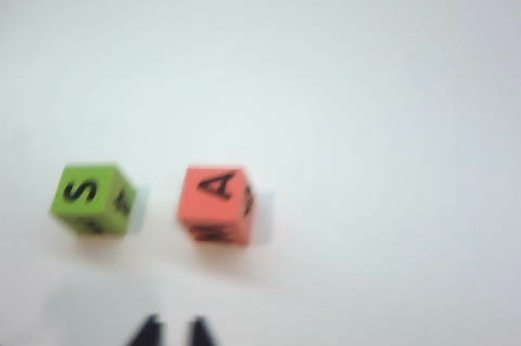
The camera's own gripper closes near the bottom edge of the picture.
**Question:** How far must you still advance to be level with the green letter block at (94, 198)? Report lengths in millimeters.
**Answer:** 265 mm

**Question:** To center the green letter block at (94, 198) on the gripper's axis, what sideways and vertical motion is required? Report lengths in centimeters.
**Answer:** 10.6 cm left, 17.2 cm down

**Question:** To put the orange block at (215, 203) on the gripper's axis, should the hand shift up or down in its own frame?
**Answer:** down

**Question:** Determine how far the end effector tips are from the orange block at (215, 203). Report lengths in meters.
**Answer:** 0.288 m

